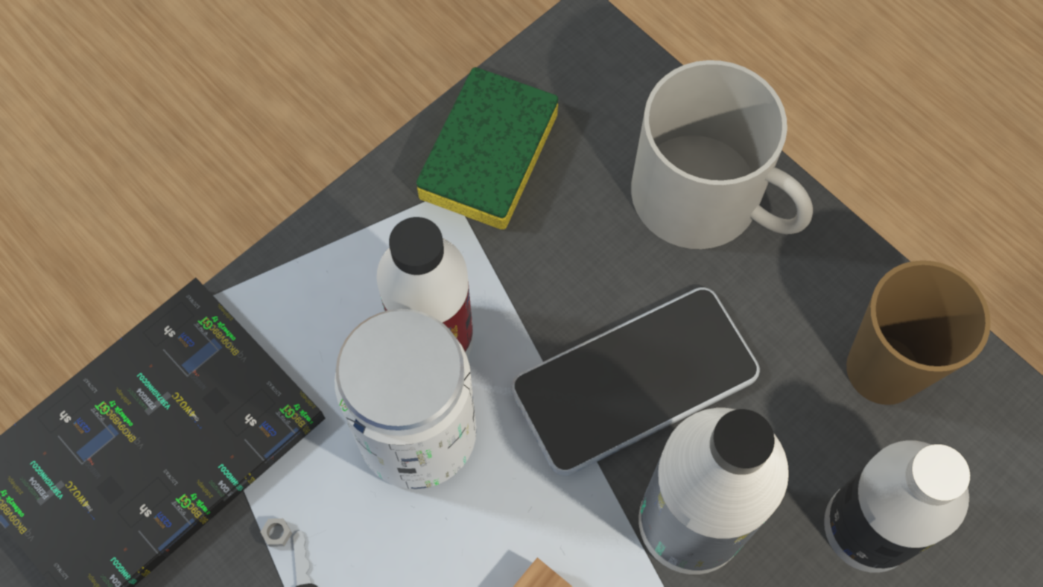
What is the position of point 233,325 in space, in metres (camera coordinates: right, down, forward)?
(-0.190, 0.021, 0.810)

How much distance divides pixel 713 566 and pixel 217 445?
31.9 cm

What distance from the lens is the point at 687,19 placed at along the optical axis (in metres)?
1.678

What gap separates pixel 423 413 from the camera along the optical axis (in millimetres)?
667

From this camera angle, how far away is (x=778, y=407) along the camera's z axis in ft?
2.651

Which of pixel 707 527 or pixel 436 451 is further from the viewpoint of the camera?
pixel 436 451

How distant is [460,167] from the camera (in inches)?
33.34

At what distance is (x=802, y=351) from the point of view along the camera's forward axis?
2.700 feet

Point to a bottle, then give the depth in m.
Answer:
(898, 505), 0.669 m

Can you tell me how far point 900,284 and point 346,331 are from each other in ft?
1.178

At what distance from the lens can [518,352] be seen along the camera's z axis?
821mm

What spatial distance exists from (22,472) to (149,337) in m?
0.114

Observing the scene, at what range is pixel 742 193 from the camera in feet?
2.558

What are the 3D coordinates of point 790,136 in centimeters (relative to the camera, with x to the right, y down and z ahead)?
(35.3, -20.6, 161.0)

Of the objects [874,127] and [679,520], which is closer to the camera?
[679,520]

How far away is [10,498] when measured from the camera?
0.766m

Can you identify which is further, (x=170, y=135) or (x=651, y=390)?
(x=170, y=135)

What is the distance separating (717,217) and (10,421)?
1.007 meters
